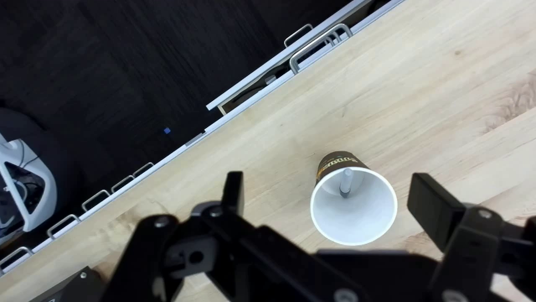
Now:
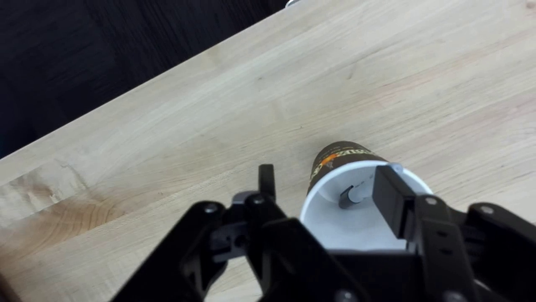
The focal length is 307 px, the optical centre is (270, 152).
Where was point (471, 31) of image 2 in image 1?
[420, 75]
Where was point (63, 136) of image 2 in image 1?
[151, 181]
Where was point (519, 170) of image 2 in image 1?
[473, 162]
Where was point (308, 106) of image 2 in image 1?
[317, 139]
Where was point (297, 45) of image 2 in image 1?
[303, 100]
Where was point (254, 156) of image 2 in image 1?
[284, 177]
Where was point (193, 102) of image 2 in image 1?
[238, 147]
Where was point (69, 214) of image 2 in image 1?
hidden
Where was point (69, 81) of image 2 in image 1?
[106, 122]
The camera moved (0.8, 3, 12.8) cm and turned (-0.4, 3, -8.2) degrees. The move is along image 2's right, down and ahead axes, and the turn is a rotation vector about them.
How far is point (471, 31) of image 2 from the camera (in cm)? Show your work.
Same point in image 1: (420, 75)
Lens distortion: small
Corrected for the turn = (420, 75) rotated by (0.4, -3, 8.2) degrees = (410, 95)
Disparity in y = 95 - 31 = 64 px
Pixels from centre = 95 - 152 = -57 px
Depth = (focal length × move down - pixels from centre × move ahead) / disparity = (307 × 3 - (-57) × 12.8) / 64 = (921 - (-729.6)) / 64 = 1650.6 / 64 = 25.8 cm
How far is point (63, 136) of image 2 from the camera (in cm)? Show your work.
Same point in image 1: (151, 181)
Lens distortion: small
Corrected for the turn = (151, 181) rotated by (0.4, -3, 8.2) degrees = (129, 161)
Disparity in x = 129 - 63 = 66 px
Pixels from centre = 129 - 270 = -141 px
Depth = (focal length × move right - pixels from centre × move ahead) / disparity = (307 × 0.8 - (-141) × 12.8) / 66 = (245.6 - (-1804.8)) / 66 = 2050.4 / 66 = 31.1 cm
